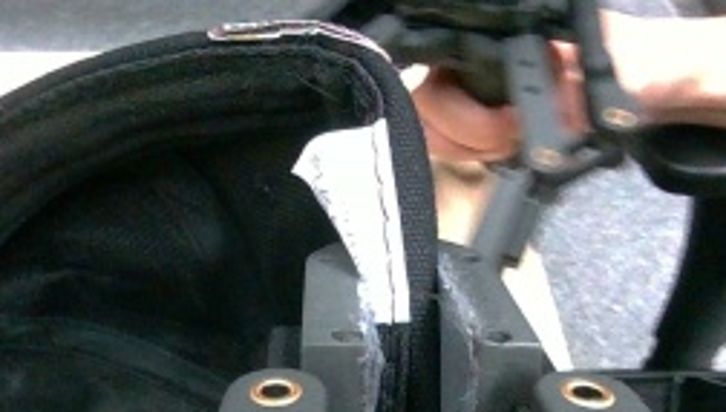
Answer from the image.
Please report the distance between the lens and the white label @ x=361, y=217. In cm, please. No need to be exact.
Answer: 10 cm or so.
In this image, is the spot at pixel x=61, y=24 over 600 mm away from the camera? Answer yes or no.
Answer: Yes
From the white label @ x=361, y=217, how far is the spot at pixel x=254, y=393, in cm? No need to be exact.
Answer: The distance is about 3 cm.
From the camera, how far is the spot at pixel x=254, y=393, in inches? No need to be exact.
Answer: Looks like 3 in.
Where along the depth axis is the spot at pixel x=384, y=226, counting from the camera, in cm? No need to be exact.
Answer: 9 cm or so.
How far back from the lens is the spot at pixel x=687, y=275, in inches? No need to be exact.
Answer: It's roughly 17 in from the lens.
